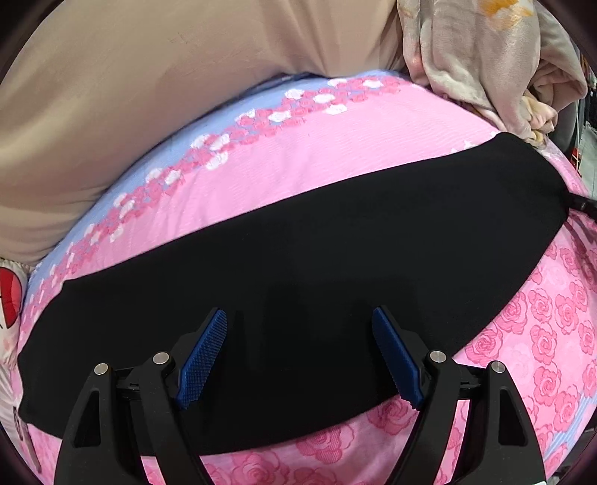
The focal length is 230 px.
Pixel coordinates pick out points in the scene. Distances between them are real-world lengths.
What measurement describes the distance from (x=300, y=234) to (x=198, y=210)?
0.13m

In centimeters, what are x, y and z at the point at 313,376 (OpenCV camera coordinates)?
(0.7, 6.6, 10.8)

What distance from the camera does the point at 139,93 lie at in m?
0.23

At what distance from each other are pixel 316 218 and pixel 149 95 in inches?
13.49

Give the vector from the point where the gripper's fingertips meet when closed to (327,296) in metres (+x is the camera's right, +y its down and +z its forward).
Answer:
(0.016, -0.008, 0.002)

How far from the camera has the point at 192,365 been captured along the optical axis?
2.78 inches

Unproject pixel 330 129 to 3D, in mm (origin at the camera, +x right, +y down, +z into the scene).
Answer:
(39, -156, 267)

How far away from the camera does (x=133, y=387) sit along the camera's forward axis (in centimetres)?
5.6

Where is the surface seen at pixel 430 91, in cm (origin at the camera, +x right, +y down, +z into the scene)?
(24.0, -29.4, 30.0)

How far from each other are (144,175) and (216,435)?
42.4cm

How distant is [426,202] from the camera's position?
15.5cm

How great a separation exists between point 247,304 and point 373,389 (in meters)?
0.09

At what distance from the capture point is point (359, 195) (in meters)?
0.17

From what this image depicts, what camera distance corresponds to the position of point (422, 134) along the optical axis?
0.742ft

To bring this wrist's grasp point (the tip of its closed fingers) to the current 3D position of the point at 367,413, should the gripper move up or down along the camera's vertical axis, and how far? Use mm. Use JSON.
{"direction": "down", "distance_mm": 50}

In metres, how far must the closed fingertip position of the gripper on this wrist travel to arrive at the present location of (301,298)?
0.008

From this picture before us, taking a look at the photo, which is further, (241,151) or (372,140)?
(241,151)

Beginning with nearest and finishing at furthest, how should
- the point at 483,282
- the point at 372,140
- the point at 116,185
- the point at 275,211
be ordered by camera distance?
1. the point at 483,282
2. the point at 275,211
3. the point at 372,140
4. the point at 116,185

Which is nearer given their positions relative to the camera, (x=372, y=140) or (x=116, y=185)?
(x=372, y=140)

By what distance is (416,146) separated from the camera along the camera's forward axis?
214 mm

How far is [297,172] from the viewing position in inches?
8.87

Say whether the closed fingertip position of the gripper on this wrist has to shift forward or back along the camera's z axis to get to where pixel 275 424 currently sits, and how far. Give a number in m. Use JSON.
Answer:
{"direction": "back", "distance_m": 0.035}

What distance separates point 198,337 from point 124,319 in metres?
0.13

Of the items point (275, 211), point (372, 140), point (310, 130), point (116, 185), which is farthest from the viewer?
point (116, 185)

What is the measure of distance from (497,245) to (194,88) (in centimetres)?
45.3

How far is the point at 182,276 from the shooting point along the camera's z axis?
16.5cm

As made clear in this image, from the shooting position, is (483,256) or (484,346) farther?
(483,256)
